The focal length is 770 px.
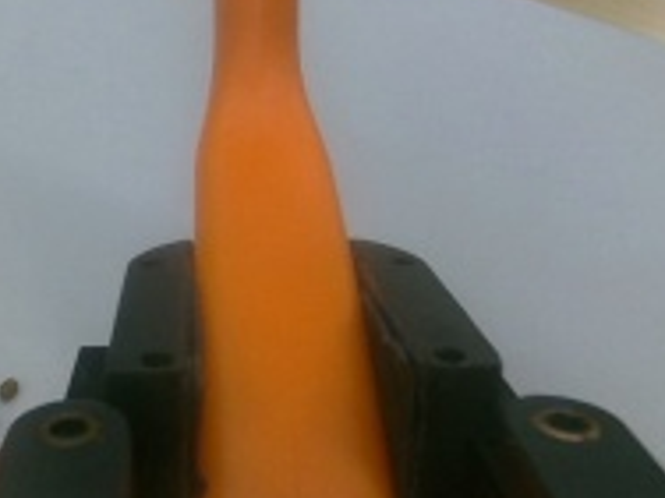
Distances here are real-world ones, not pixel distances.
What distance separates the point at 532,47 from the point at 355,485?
256mm

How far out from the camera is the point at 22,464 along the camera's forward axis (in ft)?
0.21

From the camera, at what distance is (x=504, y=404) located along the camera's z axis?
0.08 m

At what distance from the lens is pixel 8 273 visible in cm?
18.6

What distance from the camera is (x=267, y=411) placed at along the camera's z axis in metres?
0.09

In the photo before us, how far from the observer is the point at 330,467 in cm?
8.1

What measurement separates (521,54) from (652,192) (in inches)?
3.04

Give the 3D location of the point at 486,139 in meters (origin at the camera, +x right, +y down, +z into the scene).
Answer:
(0.048, -0.035, 0.259)

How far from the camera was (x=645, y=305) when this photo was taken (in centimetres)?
21.7

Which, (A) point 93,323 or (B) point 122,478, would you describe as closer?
(B) point 122,478

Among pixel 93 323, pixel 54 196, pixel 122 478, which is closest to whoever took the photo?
pixel 122 478

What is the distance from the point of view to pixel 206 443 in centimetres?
8.3

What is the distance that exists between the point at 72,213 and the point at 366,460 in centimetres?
14.8

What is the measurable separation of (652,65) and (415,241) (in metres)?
0.14

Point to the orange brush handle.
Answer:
(267, 277)

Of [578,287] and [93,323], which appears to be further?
[578,287]

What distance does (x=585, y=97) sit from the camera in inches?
11.25

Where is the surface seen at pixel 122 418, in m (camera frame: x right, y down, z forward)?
(-0.020, 0.016, 0.071)
